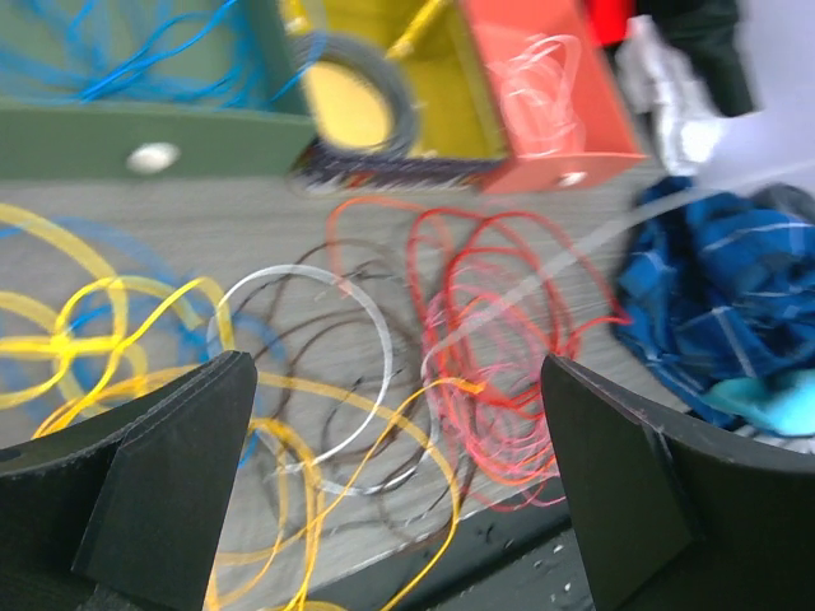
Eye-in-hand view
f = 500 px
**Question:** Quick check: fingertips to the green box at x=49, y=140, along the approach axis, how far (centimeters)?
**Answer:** 13.2

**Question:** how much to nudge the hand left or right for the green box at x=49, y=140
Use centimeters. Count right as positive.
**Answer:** -16.7

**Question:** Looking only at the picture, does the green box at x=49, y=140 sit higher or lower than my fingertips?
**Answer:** higher

